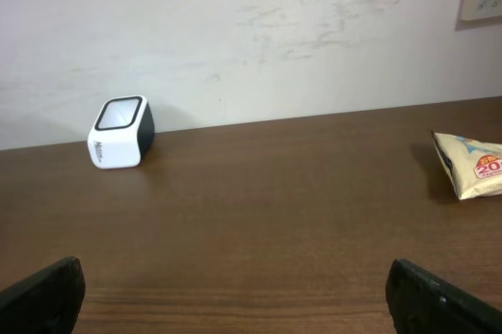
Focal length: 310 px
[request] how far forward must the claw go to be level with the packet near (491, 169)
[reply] About 22.5 cm.
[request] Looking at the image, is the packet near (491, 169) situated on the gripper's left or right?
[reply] Right.
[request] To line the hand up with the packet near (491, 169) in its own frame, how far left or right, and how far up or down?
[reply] 27.3 cm to the right, 7.5 cm down.
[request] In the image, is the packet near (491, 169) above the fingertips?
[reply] Yes.
